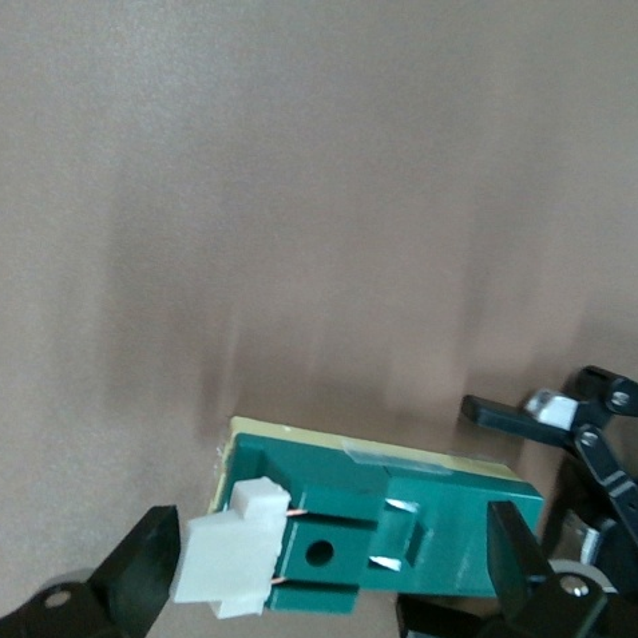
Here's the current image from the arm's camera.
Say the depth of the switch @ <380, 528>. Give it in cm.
The depth is 17.4 centimetres.
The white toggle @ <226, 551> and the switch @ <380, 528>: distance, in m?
My estimate is 0.054 metres.
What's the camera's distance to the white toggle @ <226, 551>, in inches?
The depth is 5.6 inches.
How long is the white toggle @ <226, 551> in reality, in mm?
I'd guess 40 millimetres.
